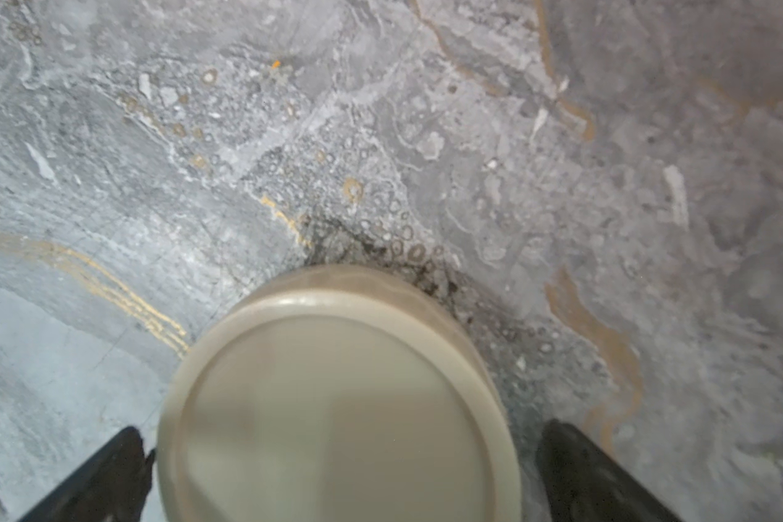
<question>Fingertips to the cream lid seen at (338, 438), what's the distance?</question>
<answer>The gap between the jaw tips and the cream lid seen at (338, 438) is about 1.6 cm.</answer>
